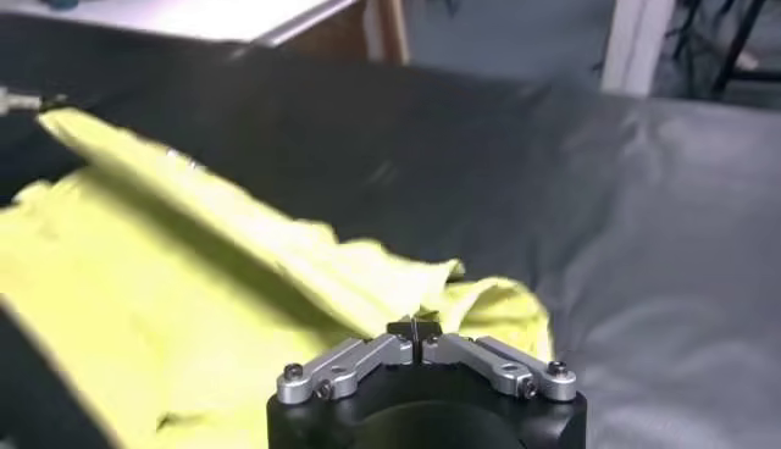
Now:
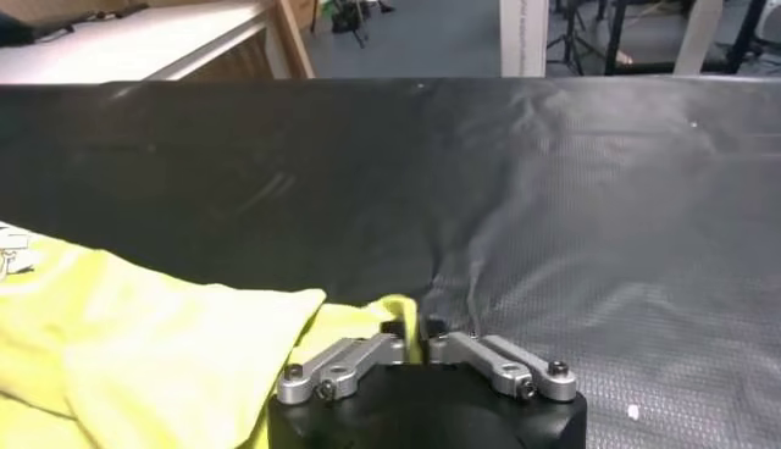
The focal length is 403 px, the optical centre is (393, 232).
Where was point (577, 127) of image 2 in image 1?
[694, 162]
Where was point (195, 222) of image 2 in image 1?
[306, 198]
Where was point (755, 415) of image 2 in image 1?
out of view
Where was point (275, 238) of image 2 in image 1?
[379, 227]
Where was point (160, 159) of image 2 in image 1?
[273, 128]
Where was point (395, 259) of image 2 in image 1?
[493, 269]
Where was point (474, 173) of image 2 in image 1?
[577, 195]
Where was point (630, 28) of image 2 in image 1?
[760, 25]
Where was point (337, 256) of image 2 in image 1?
[437, 256]
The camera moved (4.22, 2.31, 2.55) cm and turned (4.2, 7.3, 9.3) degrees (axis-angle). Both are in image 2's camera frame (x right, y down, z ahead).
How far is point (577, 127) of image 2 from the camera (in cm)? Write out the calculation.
Match in image 1: (694, 162)
Lens distortion: small
With the camera's turn undone = (694, 162) rotated by (-4.2, -7.3, -9.3) degrees = (606, 157)
Shift in y = 157 - 127 = 30 px
Pixels from centre = 157 - 232 = -75 px
Depth = (focal length * move down - pixels from centre * move ahead) / shift = (403 * 2.31 - (-75) * 2.55) / 30 = (930.93 - (-191.25)) / 30 = 1122.18 / 30 = 37.4 cm
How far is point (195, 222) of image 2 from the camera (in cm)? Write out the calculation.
Match in image 1: (306, 198)
Lens distortion: small
With the camera's turn undone = (306, 198) rotated by (-4.2, -7.3, -9.3) degrees = (249, 246)
Shift in x = 249 - 195 = 54 px
Pixels from centre = 249 - 393 = -144 px
Depth = (focal length * move right - pixels from centre * move ahead) / shift = (403 * 4.22 - (-144) * 2.55) / 54 = (1700.66 - (-367.2)) / 54 = 2067.86 / 54 = 38.3 cm
